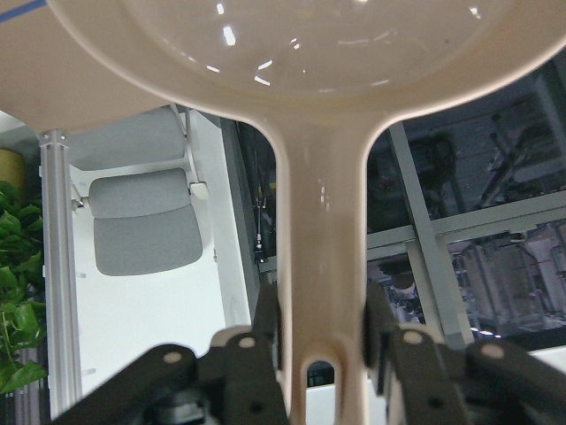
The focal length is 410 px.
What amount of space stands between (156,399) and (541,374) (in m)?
0.09

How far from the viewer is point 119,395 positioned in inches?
3.39

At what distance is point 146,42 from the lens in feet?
0.52

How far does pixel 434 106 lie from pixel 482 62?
0.03 metres

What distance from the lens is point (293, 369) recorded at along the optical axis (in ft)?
0.43

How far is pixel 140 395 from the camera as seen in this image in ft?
0.29

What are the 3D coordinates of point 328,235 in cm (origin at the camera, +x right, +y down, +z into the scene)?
(1.4, 0.8, 13.5)

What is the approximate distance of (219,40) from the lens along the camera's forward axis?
0.543 feet

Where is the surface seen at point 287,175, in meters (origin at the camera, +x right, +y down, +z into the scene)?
(0.000, -0.012, 0.137)

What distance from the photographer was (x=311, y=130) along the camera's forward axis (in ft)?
0.45

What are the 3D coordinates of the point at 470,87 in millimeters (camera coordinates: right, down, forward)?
(65, -44, 144)

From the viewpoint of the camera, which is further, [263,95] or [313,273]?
[263,95]

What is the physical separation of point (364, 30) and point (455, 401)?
0.14m

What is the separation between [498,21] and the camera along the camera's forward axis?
0.16m

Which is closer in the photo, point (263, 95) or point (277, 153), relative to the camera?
point (277, 153)

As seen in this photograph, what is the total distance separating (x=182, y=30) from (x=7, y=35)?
1.777 ft

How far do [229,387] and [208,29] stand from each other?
136mm

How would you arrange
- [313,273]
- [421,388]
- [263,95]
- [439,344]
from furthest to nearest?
[263,95] > [313,273] > [439,344] > [421,388]

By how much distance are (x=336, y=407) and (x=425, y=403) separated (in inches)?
2.42

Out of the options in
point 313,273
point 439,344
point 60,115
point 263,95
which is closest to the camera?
point 439,344

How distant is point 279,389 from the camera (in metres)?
0.09

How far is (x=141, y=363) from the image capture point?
0.10m

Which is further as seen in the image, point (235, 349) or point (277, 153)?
point (277, 153)
